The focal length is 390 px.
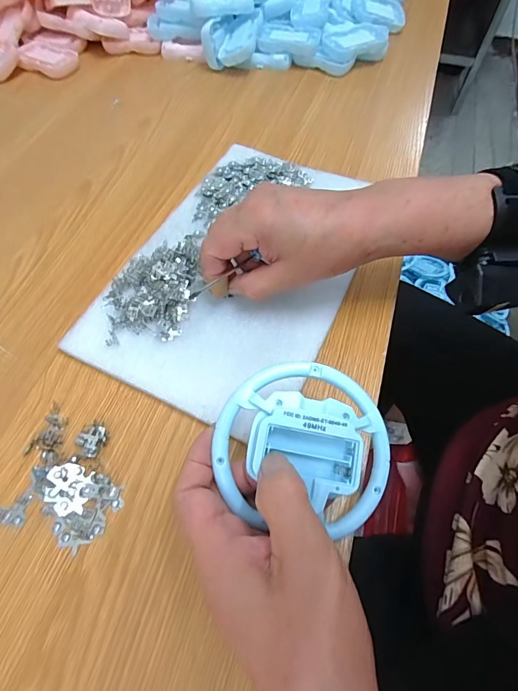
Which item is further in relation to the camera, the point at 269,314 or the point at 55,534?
the point at 269,314

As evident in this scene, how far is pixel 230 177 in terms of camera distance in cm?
41.2

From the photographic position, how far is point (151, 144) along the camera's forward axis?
1.525 feet

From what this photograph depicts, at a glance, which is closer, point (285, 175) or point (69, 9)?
point (285, 175)

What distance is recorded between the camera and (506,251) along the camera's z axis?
281mm

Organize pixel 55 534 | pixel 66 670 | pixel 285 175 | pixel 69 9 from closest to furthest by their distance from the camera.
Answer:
pixel 66 670
pixel 55 534
pixel 285 175
pixel 69 9

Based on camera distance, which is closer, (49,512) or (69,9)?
(49,512)

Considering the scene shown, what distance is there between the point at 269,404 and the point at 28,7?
2.334 ft

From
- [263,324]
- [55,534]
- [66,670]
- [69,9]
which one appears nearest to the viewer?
[66,670]

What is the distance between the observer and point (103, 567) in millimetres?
230

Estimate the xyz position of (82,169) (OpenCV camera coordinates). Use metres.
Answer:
(-0.201, -0.199, 0.438)

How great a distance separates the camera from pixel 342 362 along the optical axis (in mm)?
304

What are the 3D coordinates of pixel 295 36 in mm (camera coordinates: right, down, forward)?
(53, -449, 562)

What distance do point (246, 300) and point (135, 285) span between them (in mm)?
95

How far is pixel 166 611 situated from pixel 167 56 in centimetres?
68.9

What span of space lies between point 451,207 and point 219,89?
43.2 cm

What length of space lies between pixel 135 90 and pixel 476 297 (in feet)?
1.698

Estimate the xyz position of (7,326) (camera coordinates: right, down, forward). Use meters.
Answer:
(-0.210, -0.016, 0.322)

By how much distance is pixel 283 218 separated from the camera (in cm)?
26.1

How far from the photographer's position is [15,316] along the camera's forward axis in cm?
32.7

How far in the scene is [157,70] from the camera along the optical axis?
1.851ft

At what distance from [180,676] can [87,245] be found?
34.6cm

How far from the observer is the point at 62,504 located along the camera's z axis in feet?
0.803
